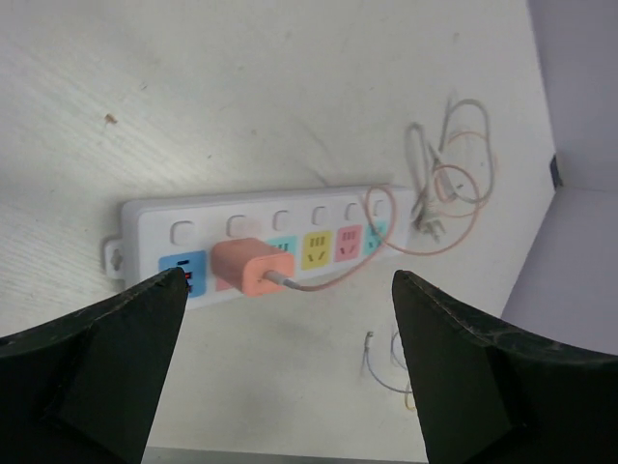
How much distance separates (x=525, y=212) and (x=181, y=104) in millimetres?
742

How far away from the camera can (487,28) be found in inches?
19.48

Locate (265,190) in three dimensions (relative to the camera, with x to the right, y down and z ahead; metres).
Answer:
(-0.031, -0.038, 0.324)

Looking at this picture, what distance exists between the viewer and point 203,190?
0.286 metres

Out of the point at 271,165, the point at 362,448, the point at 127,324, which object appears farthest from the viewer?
the point at 362,448

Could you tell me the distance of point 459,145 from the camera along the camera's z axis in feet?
1.710

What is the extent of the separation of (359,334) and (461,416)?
39.9 cm

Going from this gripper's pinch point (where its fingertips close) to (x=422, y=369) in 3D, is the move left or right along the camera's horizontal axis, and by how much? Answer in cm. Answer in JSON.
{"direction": "right", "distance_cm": 4.2}

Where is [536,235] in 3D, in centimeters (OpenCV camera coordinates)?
(53.3, -0.1, 85.4)

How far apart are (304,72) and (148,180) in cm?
16.0

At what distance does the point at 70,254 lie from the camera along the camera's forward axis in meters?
0.237

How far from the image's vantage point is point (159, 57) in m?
0.243

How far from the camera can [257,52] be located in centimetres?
28.7

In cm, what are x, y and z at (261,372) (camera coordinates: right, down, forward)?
(-4.0, 13.6, 37.7)

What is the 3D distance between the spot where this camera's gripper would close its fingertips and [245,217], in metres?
0.139

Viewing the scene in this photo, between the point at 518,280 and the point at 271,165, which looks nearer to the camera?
the point at 271,165

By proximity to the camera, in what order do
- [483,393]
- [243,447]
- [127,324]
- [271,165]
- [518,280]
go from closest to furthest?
[483,393] < [127,324] < [271,165] < [243,447] < [518,280]

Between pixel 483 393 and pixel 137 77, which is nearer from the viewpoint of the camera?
pixel 483 393

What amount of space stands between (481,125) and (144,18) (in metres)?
0.481

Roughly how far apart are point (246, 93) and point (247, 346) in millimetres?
223

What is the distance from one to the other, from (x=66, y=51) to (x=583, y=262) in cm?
98.0

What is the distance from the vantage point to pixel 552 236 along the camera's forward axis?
87.6 centimetres

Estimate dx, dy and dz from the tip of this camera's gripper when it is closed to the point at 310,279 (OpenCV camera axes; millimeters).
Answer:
(14, 29, 241)

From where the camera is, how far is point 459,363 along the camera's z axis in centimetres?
8.8

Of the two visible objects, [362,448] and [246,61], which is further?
[362,448]

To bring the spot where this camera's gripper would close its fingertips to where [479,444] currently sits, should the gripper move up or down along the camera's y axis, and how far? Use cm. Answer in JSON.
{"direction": "down", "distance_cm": 2.7}

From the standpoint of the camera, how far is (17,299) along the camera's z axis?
0.736 feet
